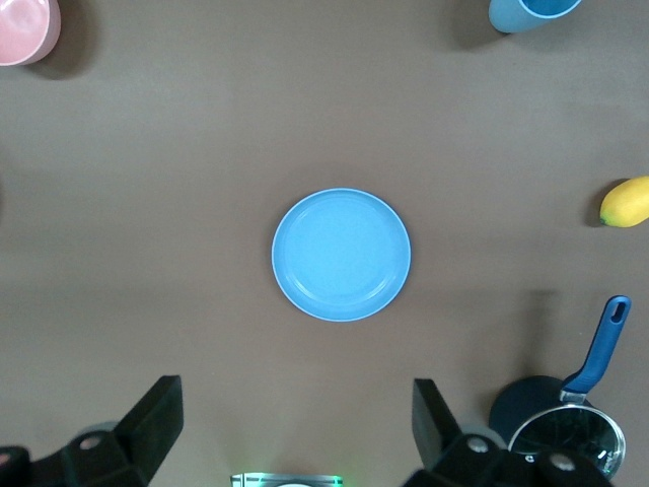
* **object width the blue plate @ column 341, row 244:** 199 mm.
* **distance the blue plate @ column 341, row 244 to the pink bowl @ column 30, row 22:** 504 mm.
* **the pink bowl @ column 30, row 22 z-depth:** 510 mm.
